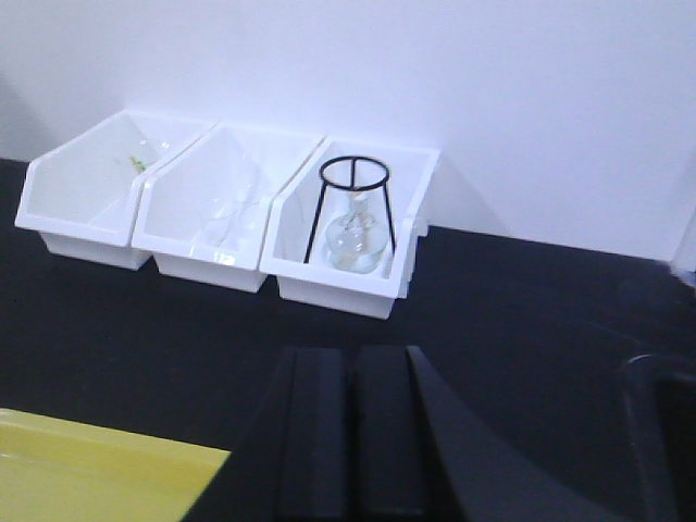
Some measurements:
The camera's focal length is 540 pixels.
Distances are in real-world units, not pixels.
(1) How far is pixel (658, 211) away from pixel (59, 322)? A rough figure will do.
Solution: 711 millimetres
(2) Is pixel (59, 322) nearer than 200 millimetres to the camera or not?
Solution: No
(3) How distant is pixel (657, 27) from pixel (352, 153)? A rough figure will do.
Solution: 364 millimetres
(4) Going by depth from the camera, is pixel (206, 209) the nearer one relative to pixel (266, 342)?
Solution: No
